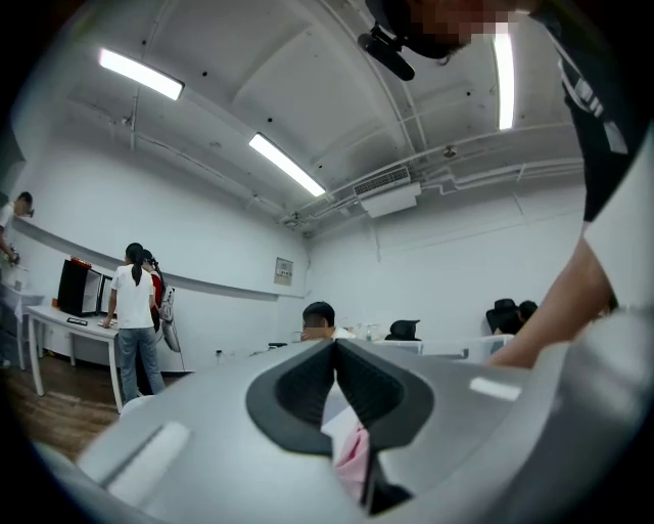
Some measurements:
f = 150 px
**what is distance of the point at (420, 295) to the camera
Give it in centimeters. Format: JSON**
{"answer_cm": 219.3}

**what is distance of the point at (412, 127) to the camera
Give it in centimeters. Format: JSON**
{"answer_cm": 162.2}

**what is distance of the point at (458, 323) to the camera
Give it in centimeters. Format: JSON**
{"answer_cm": 176.5}

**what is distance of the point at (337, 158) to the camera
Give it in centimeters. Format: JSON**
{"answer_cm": 219.7}

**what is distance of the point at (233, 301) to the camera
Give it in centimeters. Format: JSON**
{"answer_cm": 228.5}

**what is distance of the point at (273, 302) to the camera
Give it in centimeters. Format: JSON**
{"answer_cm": 290.1}

